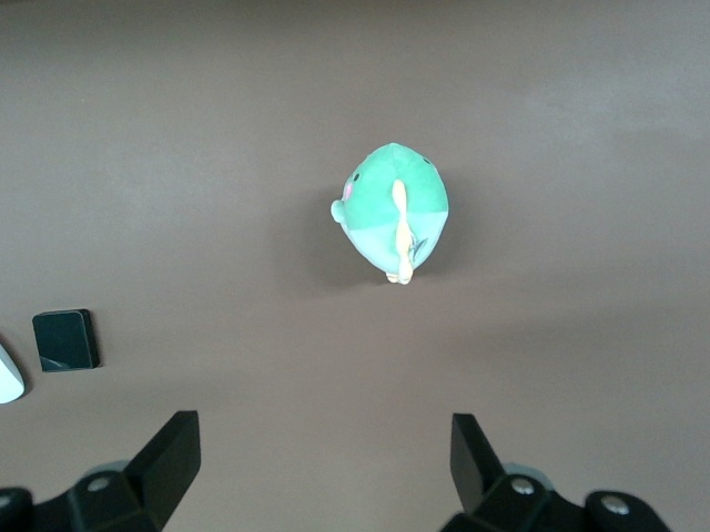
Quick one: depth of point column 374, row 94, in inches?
Approximately 21.6 in
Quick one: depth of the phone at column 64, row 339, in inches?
Approximately 23.1 in
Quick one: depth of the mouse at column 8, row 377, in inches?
Approximately 23.2 in
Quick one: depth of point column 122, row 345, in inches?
Approximately 23.6 in
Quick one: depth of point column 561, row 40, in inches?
Approximately 21.1 in
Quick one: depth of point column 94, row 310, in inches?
Approximately 23.4 in
